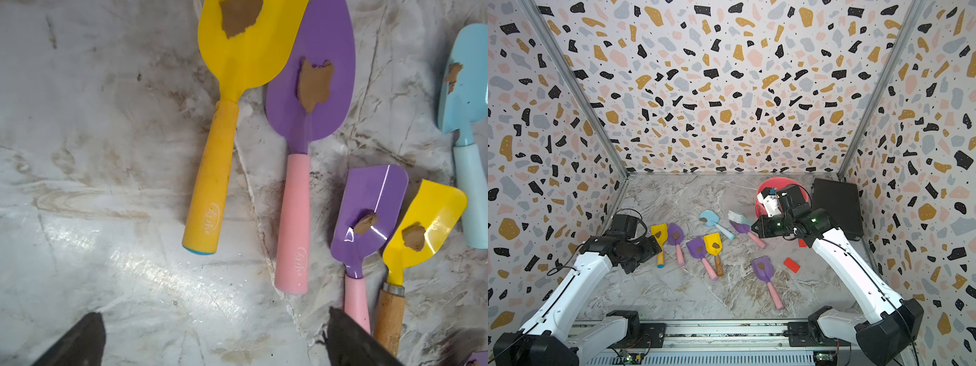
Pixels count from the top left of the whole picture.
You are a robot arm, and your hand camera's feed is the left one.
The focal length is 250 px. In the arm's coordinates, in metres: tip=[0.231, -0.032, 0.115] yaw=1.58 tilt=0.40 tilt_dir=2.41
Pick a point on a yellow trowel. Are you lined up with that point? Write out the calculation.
Yellow trowel: at (248, 27)
Where the gripper would land: (183, 240)
Offset right in the image ≈ 0.052 m
Offset up in the image ≈ 0.135 m
Image right, in the arm's axes = (cos(yaw), sin(yaw)) = (cos(1.58), sin(1.58)) = (-0.009, 1.000)
Image up, in the arm's axes = (-sin(yaw), cos(yaw)) = (-1.000, -0.009)
Move = offset right × image right + offset up × image up = 0.052 × (-0.009, 1.000) + 0.135 × (-1.000, -0.009) = (-0.135, 0.051) m
Target = tip + move = (0.231, -0.032) + (-0.135, 0.051) = (0.096, 0.019) m
Distance to move = √((-0.135)² + 0.051²) = 0.144 m
Lined up (within 0.02 m)? 0.144 ≥ 0.02, so no
